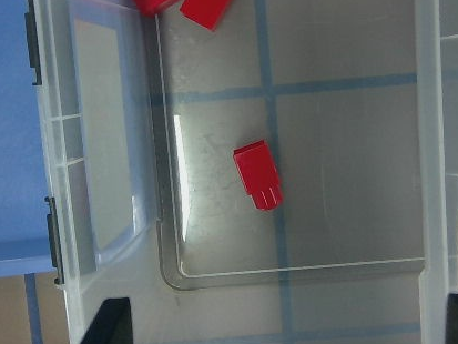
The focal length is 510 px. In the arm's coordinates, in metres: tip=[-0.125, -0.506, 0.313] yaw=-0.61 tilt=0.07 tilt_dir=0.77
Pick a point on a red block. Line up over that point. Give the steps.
Red block: pixel (256, 169)
Spot straight below the gripper: (259, 174)
Gap right in the image ≈ -0.002 m
Gap up in the image ≈ 0.005 m
Image right, in the arm's axes = (cos(yaw), sin(yaw)) = (cos(-0.61), sin(-0.61)) = (0.820, -0.573)
Image up, in the arm's axes = (-sin(yaw), cos(yaw)) = (0.573, 0.820)
Move = gap right × image right + gap up × image up = -0.002 × (0.820, -0.573) + 0.005 × (0.573, 0.820) = (0.001, 0.005) m
New position = tip + move = (-0.125, -0.506) + (0.001, 0.005) = (-0.124, -0.501) m
Distance to move = √(0.001² + 0.005²) = 0.005 m
Lined up already (within 0.02 m)? 0.005 < 0.02, so yes
